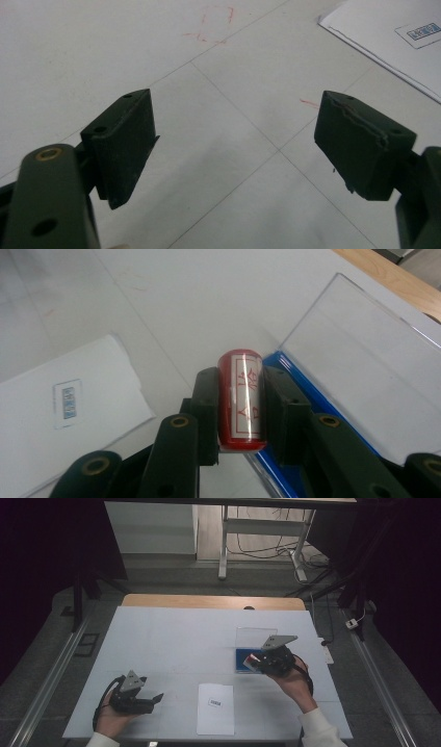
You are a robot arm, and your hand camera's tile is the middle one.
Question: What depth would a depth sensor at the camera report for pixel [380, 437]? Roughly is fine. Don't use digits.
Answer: two hundred three millimetres

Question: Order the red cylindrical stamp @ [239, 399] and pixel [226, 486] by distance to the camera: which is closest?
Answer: the red cylindrical stamp @ [239, 399]

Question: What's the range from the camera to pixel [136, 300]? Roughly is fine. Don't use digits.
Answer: two hundred sixty-eight millimetres

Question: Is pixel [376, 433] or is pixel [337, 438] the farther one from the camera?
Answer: pixel [376, 433]

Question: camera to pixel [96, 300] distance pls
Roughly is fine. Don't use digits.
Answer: two hundred sixty-four millimetres

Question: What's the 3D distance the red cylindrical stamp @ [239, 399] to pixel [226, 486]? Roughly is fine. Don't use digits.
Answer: one hundred eighteen millimetres

